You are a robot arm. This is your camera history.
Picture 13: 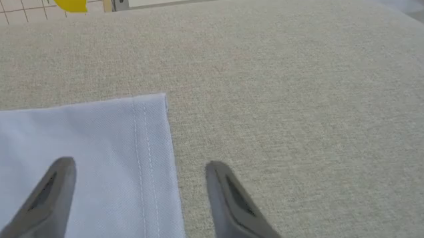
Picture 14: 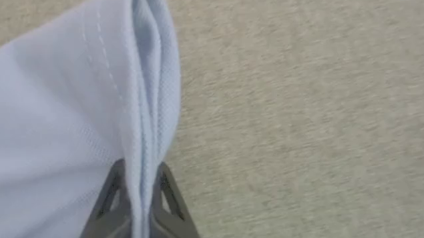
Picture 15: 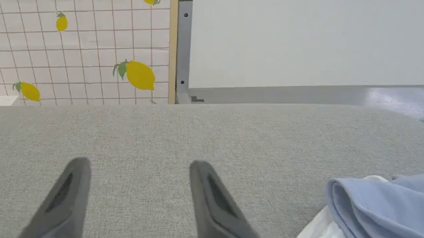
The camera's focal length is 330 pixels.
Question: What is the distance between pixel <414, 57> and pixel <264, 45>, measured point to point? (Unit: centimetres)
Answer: ~49.5 cm

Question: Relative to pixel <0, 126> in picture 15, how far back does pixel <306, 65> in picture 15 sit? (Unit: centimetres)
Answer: ~84.7 cm

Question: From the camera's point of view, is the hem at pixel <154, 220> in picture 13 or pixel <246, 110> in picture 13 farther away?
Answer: pixel <246, 110> in picture 13

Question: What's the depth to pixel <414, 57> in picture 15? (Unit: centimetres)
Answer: ~125.7 cm

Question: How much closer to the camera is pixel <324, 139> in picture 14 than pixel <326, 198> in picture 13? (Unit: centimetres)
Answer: 2.8 cm

